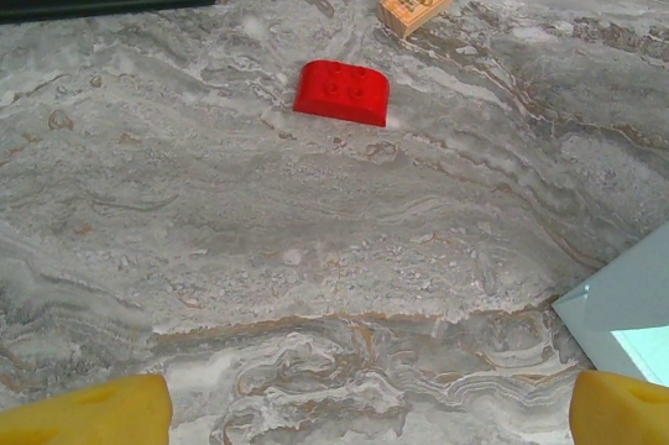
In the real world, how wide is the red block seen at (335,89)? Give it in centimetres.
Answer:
3.6
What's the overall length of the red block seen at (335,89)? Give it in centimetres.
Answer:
5.9
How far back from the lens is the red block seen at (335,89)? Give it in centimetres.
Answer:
31.5
